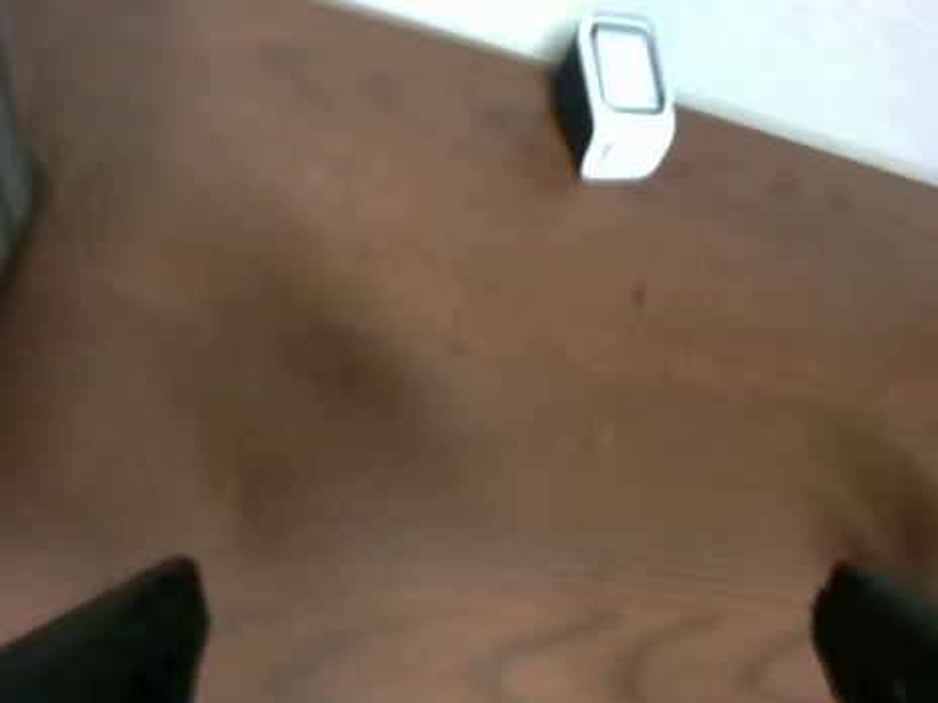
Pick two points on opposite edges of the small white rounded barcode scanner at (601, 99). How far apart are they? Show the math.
Actual span ≈ 10.3 cm
Edge pixels: (556, 112), (665, 82)
Span in the image = √((665 − 556)² + (112 − 82)²) = 113 px
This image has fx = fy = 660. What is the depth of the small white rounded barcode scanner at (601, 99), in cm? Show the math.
Depth = focal length × actual span / span in the image = 660 × 10.3 / 113 = 60.2 cm
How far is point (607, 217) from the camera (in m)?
0.600
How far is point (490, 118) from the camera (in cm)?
60.2
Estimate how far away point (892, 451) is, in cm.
59.9
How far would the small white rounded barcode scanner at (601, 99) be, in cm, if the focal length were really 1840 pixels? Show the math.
Depth = focal length × actual span / span in the image = 1840 × 10.3 / 113 = 167.7 cm
